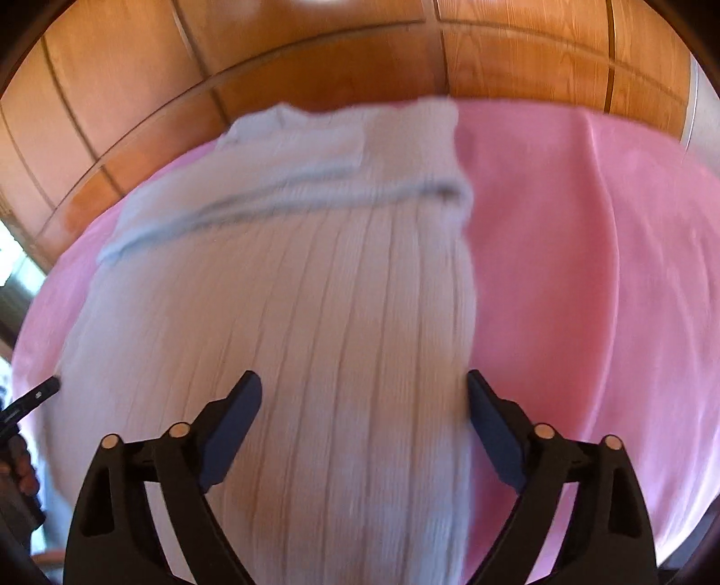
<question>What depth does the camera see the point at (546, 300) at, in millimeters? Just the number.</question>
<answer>120</answer>
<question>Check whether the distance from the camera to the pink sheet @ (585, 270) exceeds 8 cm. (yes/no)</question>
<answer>Yes.</answer>
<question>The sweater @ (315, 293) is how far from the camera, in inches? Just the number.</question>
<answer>6.1</answer>
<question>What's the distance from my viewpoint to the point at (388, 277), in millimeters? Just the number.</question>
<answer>150</answer>
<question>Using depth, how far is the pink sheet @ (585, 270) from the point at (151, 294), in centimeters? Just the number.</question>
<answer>32.4</answer>
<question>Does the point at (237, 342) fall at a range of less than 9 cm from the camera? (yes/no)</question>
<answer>No.</answer>
